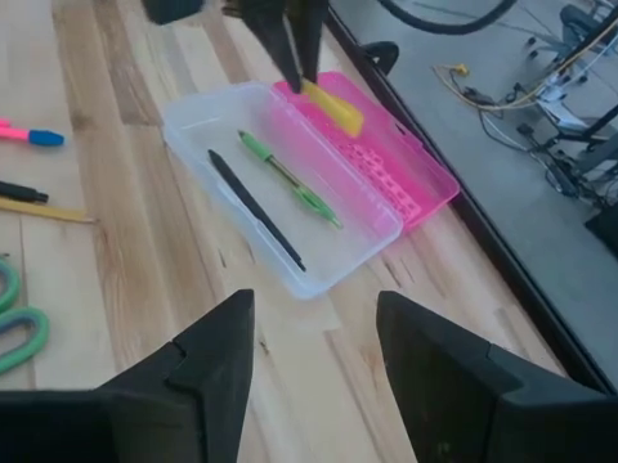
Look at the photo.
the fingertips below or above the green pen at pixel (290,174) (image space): Below.
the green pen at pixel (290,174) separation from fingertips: 30.6 centimetres.
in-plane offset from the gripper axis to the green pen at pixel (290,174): Right by 0.1 centimetres / down by 3.3 centimetres.
